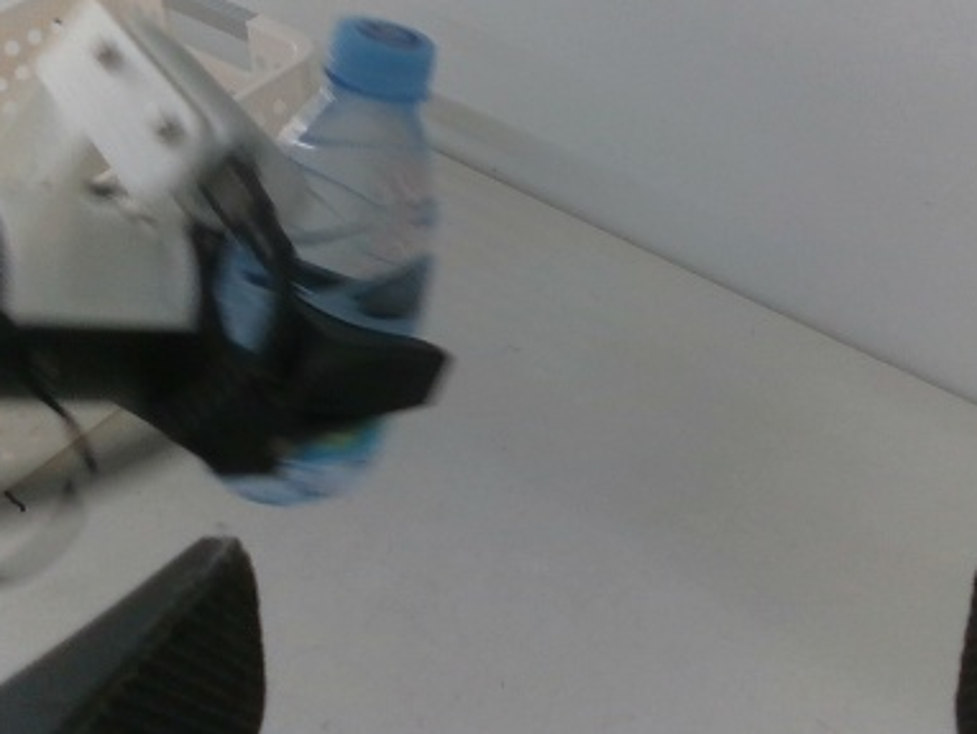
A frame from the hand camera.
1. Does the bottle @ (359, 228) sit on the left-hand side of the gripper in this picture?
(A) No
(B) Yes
(B) Yes
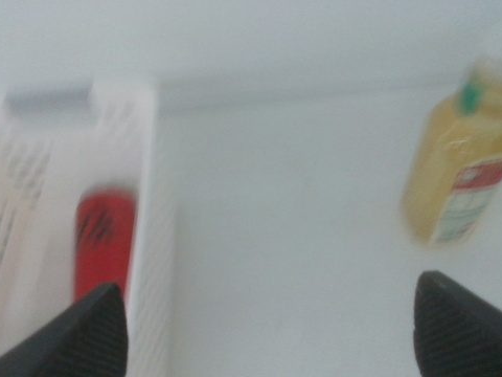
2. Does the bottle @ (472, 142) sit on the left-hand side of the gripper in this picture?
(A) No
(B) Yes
(A) No
